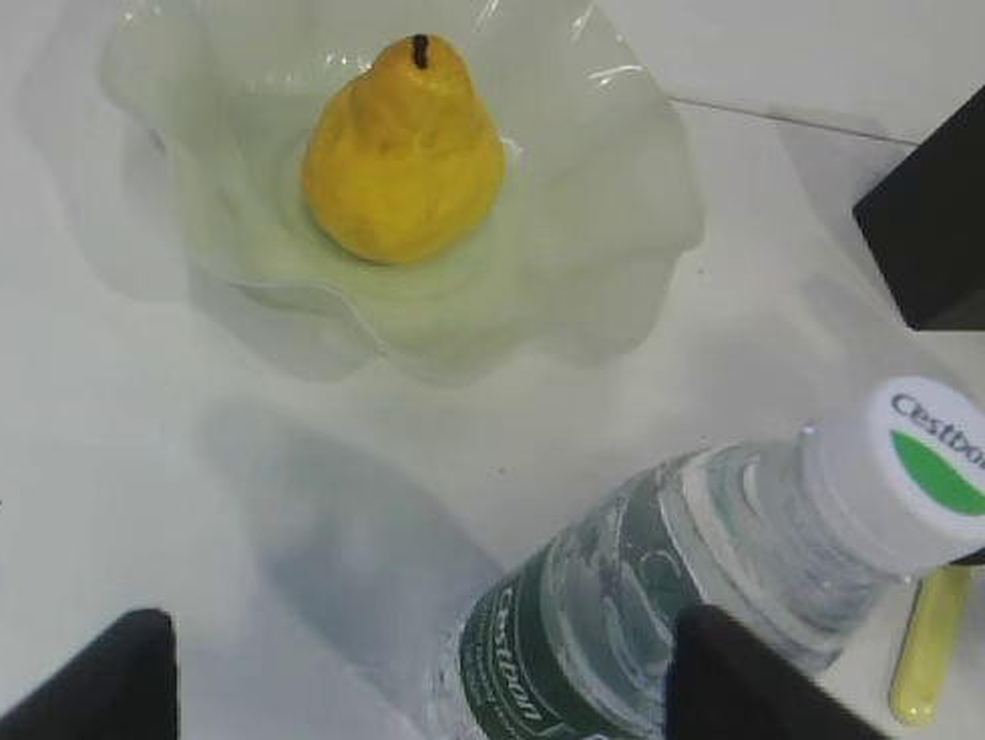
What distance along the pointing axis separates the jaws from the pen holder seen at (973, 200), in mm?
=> 340 millimetres
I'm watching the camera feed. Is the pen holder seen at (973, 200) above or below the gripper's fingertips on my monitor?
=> above
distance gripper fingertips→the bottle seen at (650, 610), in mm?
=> 101 millimetres
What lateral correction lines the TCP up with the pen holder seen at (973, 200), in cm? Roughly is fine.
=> right by 24 centimetres
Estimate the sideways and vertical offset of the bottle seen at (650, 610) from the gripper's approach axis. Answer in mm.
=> right by 48 millimetres, down by 39 millimetres
